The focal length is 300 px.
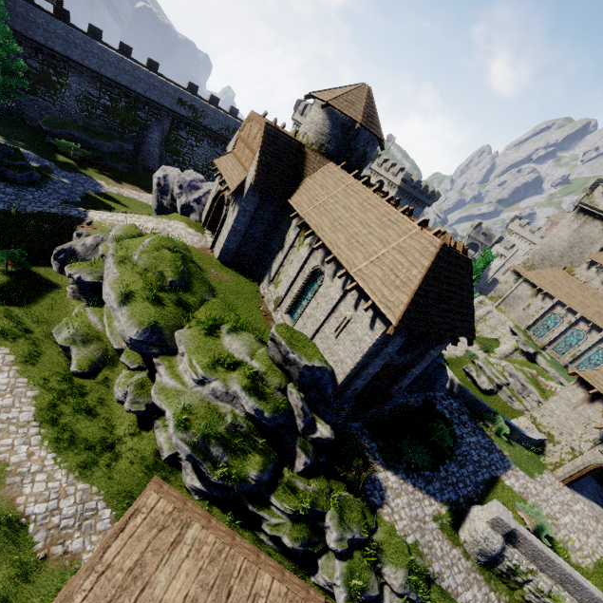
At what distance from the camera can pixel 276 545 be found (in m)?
12.6

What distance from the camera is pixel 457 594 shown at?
14.0 metres

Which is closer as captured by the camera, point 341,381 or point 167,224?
point 341,381

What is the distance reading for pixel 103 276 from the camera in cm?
1540

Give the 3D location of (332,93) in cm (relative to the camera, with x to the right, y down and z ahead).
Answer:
(205, -1359, 1986)

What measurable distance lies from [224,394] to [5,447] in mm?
7937

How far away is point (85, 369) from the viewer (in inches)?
565

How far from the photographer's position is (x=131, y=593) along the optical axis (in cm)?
593

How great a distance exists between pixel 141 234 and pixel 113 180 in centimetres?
1917

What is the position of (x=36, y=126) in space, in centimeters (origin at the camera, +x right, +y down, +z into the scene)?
(-3000, -1979, 3438)

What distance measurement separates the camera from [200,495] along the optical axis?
501 inches

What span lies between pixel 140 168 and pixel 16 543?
3825 cm

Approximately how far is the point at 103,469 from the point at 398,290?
13912 mm

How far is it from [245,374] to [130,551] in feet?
22.3

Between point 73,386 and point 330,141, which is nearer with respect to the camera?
point 73,386

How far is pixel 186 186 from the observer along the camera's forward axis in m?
24.9

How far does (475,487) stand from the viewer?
1789 cm

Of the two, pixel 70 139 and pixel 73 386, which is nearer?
pixel 73 386

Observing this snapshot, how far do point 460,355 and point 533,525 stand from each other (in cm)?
2088

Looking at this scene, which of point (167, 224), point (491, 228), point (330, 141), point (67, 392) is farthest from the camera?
point (491, 228)

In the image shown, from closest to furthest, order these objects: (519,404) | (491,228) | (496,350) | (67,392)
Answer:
(67,392), (519,404), (496,350), (491,228)

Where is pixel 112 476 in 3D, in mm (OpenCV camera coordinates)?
(-7467, 6901, 11987)

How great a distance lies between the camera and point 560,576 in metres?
15.1
